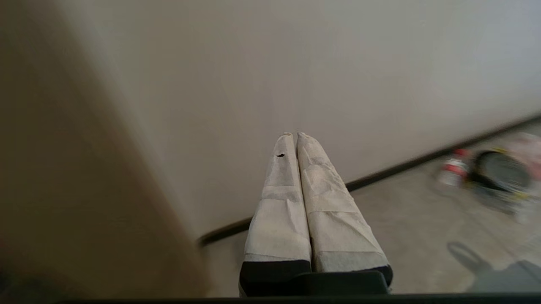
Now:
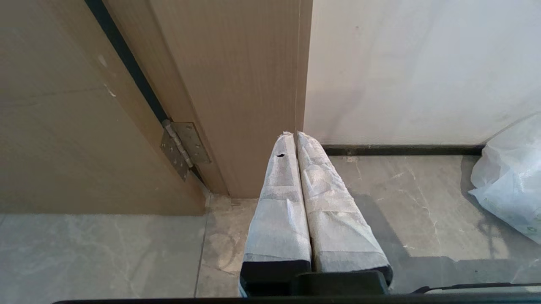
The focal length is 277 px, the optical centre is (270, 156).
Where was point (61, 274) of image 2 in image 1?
out of view
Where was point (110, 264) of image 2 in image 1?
out of view
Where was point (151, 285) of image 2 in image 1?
out of view
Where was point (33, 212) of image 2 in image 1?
out of view
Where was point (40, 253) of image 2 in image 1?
out of view
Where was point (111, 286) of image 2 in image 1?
out of view
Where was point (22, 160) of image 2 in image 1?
out of view
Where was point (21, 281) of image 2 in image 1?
out of view
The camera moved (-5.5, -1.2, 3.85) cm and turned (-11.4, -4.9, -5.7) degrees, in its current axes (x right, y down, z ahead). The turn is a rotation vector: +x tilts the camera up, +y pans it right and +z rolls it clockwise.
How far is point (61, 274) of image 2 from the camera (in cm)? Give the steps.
Same point in image 1: out of view, so can't triangulate
Estimated depth ~ 70.5 cm
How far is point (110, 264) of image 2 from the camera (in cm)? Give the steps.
Same point in image 1: out of view, so can't triangulate
Estimated depth ~ 70.5 cm
